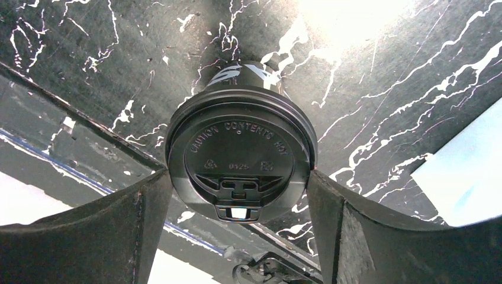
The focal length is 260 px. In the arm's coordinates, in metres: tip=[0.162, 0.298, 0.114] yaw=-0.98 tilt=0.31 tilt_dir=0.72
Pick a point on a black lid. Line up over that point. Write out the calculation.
Black lid: pixel (241, 141)
Going straight down, the gripper lands at: (237, 174)
Gap right in the picture ≈ 0.003 m
Gap up in the picture ≈ 0.027 m
Picture right, in the arm's axes = (cos(yaw), sin(yaw)) = (cos(-0.98), sin(-0.98)) = (0.557, -0.830)
Picture up, in the arm's axes = (-sin(yaw), cos(yaw)) = (0.830, 0.557)
Move = gap right × picture right + gap up × picture up = 0.003 × (0.557, -0.830) + 0.027 × (0.830, 0.557) = (0.024, 0.013) m
New position = tip + move = (0.162, 0.298) + (0.024, 0.013) = (0.186, 0.311) m
Distance to move = √(0.024² + 0.013²) = 0.027 m
Lined up before moving (within 0.02 m)? 0.027 ≥ 0.02, so no
